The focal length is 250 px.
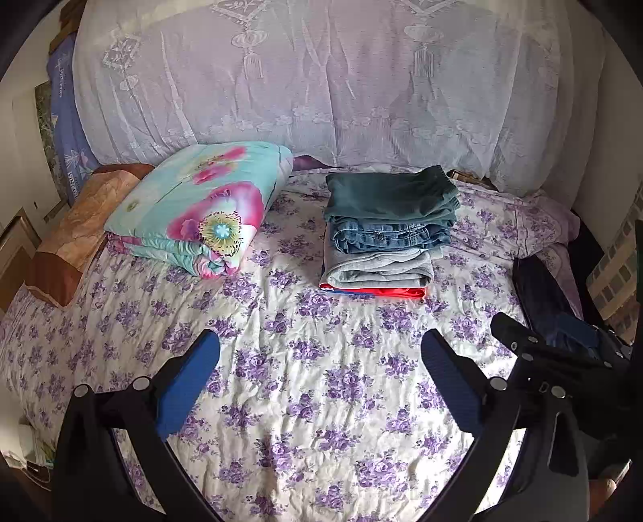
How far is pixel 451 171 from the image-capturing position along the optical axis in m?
0.604

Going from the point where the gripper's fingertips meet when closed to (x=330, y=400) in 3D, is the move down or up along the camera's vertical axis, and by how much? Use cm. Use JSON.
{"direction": "down", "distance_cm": 18.3}

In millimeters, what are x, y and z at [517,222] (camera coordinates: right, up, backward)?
(575, 120, -542)

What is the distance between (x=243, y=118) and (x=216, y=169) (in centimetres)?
20.3

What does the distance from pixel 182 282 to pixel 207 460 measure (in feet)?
1.175

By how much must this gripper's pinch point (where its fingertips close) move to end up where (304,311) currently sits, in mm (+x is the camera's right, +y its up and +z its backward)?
(-28, -55, -329)

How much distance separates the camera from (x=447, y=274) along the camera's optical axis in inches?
20.94

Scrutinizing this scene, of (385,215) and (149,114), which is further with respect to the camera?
(149,114)

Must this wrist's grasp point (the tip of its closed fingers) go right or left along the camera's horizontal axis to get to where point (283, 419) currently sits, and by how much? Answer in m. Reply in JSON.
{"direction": "left", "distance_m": 0.055}

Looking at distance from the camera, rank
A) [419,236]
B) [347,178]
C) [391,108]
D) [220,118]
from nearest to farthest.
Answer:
[419,236], [347,178], [391,108], [220,118]

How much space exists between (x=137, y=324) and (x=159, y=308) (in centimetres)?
6.3

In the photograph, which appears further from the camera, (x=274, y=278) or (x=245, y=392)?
(x=274, y=278)

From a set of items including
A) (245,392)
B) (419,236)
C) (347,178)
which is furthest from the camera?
(347,178)

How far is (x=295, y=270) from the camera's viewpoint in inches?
20.45

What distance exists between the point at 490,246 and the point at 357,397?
1.744 feet

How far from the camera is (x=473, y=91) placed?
40.9 cm

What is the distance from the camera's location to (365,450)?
291mm

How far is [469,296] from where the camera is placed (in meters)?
0.485

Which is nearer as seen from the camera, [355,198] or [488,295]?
[355,198]

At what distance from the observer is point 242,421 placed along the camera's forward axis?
0.315 m

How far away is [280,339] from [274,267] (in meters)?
0.164

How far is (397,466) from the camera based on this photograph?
0.270 m

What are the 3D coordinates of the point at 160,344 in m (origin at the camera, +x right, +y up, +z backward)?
(-0.297, -0.151, -0.375)

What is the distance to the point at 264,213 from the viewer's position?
1.890 feet

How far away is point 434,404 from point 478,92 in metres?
0.695

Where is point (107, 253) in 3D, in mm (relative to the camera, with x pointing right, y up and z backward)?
(-587, 30, -498)

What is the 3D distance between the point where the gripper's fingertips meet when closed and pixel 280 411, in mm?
290
